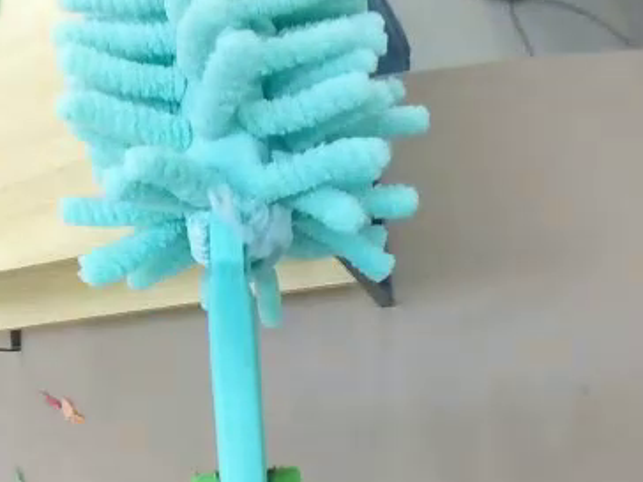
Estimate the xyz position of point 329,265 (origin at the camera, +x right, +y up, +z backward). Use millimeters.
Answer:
(5, -16, -413)

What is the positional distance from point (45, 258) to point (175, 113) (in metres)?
0.164

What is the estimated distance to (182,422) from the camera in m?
0.582

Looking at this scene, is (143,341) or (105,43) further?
(143,341)

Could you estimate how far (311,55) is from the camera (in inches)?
4.85

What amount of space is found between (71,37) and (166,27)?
0.022 metres

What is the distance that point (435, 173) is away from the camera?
58.3 centimetres

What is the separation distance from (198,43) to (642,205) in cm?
53.6

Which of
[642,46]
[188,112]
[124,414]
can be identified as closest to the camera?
[188,112]

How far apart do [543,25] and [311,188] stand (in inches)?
59.50

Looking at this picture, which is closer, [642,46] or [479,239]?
[479,239]

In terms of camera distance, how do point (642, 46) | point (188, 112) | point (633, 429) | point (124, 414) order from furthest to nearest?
point (642, 46) → point (124, 414) → point (633, 429) → point (188, 112)

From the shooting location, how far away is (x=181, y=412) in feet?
1.918

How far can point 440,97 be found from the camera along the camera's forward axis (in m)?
0.596

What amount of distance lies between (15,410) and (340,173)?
2.060 ft

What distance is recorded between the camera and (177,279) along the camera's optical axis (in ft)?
1.409

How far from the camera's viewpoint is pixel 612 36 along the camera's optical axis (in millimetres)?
1401

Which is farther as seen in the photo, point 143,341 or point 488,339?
point 143,341

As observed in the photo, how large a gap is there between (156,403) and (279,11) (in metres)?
0.532

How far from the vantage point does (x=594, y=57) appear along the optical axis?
576mm

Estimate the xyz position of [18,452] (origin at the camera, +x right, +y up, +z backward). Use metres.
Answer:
(-0.327, -0.226, -0.608)

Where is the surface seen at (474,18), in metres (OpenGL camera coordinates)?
(0.380, 0.544, -1.469)

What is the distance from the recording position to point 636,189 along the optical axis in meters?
0.547
